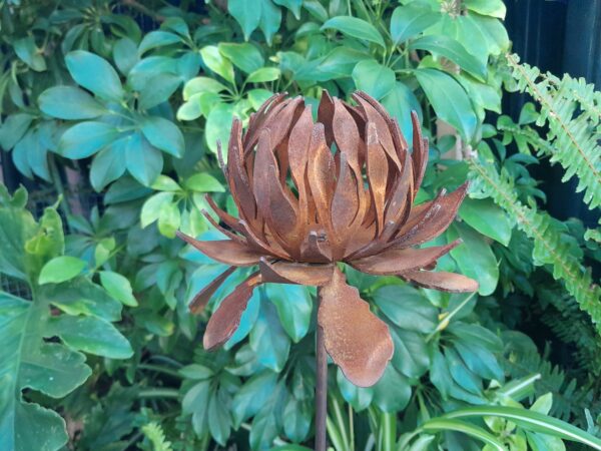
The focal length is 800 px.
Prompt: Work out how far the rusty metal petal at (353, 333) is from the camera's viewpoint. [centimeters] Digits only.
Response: 39.2

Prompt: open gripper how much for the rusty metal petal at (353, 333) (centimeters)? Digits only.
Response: 3.0

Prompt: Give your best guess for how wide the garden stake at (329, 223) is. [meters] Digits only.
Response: 0.142

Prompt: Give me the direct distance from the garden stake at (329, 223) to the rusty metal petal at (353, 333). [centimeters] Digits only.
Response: 5.7

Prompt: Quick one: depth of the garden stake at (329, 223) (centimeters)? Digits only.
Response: 40.6

